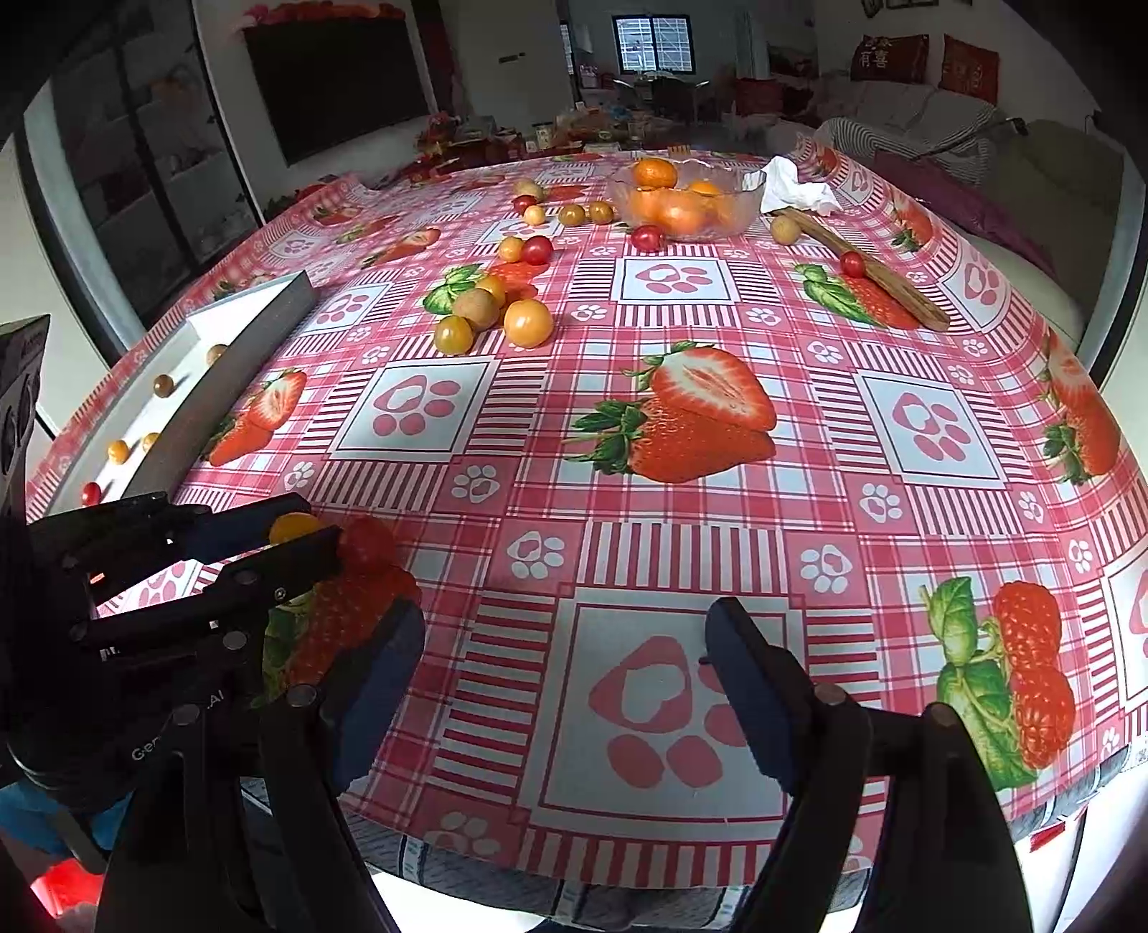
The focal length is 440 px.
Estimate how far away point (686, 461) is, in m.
0.158
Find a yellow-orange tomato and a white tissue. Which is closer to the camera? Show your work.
Yellow-orange tomato: pixel (528, 322), depth ≈ 20.2 cm
White tissue: pixel (783, 192), depth ≈ 31.0 cm
Comparison: 20.2 < 31.0
Answer: yellow-orange tomato
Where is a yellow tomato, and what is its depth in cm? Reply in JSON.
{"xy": [288, 526], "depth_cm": 14.2}
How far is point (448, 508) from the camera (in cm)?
16.2
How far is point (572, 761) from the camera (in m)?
0.101
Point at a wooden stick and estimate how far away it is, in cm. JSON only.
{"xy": [918, 306], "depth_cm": 19.7}
